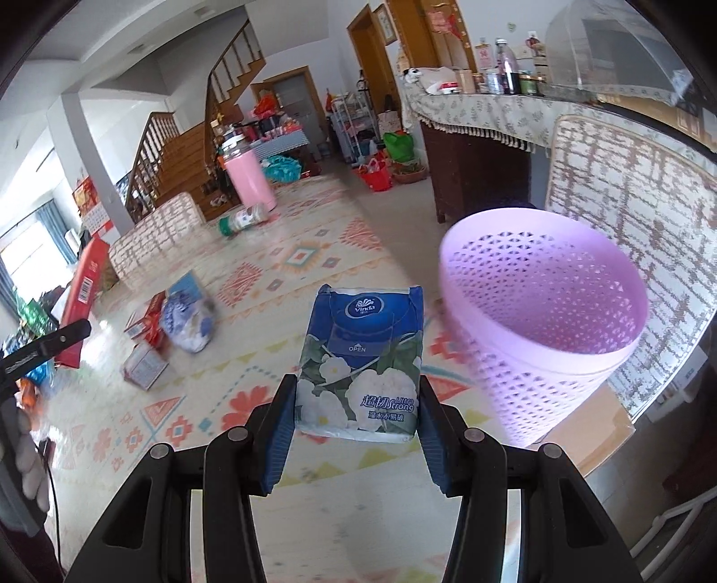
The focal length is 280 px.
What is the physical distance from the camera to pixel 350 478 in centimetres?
14.1

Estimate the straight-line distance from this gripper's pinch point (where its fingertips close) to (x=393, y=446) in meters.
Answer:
0.055

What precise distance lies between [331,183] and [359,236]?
30.2 centimetres

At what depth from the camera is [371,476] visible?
0.139 m

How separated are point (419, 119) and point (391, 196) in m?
1.079

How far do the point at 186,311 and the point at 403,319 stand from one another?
253 millimetres

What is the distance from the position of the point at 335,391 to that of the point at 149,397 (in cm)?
27.3

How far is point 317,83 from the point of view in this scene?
3.541 m

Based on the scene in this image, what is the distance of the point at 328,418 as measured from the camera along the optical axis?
0.322ft

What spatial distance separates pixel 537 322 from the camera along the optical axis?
32.6 centimetres

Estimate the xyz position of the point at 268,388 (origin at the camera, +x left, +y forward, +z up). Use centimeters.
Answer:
(6.9, 20.9, -6.4)

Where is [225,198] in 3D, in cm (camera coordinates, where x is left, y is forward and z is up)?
(146.0, 270.7, 125.6)

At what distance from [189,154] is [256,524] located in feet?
14.892

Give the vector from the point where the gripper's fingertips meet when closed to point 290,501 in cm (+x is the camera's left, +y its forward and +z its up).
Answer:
(4.0, 0.7, -8.2)

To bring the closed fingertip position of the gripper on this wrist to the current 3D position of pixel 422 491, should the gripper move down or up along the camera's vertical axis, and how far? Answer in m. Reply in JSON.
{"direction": "down", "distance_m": 0.063}

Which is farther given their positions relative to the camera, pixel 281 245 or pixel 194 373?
pixel 281 245

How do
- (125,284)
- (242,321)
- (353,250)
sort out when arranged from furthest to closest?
(125,284)
(353,250)
(242,321)

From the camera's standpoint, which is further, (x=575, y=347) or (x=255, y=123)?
(x=255, y=123)

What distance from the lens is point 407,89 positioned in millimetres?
1219

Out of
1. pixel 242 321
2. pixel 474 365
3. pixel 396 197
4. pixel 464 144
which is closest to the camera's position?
pixel 474 365

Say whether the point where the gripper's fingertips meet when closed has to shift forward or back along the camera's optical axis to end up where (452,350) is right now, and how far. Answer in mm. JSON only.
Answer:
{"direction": "forward", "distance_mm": 60}

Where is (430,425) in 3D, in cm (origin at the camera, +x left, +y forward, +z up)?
(-2.6, 8.6, -4.0)

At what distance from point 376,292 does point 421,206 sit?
7.041 ft

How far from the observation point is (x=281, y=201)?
586 mm

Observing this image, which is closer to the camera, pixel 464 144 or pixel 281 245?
pixel 281 245

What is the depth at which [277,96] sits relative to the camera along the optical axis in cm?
361.8

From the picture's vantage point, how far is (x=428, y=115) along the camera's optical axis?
3.855 ft
